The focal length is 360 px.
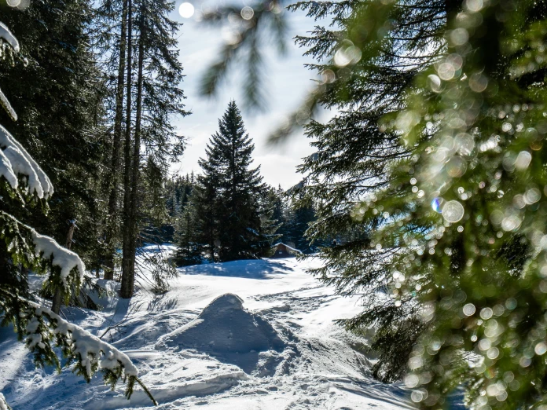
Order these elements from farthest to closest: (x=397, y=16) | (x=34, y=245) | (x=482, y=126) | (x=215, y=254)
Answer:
(x=215, y=254)
(x=34, y=245)
(x=397, y=16)
(x=482, y=126)

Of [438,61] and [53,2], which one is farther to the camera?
[53,2]

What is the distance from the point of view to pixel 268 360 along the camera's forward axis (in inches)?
214

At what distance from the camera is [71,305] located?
911cm

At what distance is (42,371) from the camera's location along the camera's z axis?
513 cm

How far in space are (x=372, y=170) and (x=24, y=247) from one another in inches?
221

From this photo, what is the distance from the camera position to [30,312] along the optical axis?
8.47ft

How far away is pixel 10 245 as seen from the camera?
244cm

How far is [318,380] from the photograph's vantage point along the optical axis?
14.8 feet

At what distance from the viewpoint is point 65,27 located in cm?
861

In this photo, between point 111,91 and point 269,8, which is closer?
point 269,8

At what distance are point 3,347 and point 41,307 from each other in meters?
4.55

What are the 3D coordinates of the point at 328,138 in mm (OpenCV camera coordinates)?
(971, -1179, 6403)

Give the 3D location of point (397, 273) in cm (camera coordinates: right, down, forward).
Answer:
(57, 31, 165)

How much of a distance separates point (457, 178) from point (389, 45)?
0.58 m

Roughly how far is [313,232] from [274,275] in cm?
1146

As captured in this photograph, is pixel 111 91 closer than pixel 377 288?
No

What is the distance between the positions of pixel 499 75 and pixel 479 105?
6.9 inches

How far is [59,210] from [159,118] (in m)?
5.28

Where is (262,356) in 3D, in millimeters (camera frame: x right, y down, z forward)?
(-175, 2343, 5582)

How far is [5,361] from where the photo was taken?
540cm

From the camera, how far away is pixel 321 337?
731cm

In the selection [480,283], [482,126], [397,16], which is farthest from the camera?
[397,16]
